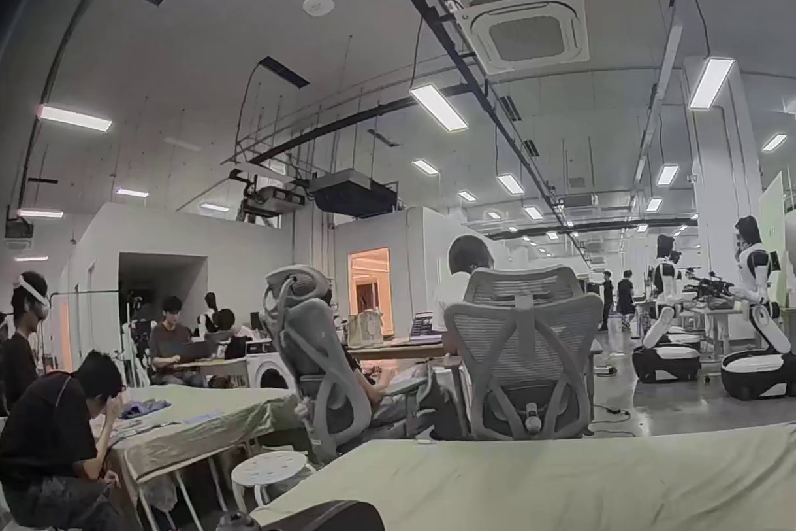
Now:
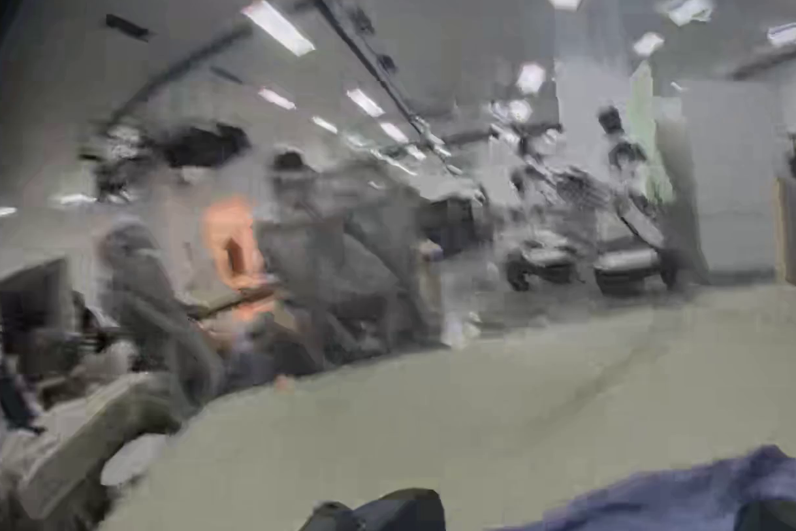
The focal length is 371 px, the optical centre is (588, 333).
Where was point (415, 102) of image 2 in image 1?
[556, 188]
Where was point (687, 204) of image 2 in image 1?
out of view
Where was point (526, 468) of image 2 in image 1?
out of view
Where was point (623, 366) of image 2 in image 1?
[767, 476]
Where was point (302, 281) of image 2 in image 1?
[480, 359]
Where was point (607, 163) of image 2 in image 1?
[743, 270]
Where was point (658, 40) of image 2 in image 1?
[784, 138]
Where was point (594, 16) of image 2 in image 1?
[727, 119]
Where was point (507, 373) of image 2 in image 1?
[667, 471]
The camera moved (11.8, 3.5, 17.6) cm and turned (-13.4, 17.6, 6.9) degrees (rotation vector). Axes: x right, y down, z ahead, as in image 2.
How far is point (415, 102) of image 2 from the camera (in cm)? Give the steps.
Match in image 1: (556, 188)
Lens distortion: too large to triangulate
Estimated depth ≈ 608.6 cm
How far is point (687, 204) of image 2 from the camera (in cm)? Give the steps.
Match in image 1: out of view, so can't triangulate
Estimated depth ≈ 314.8 cm
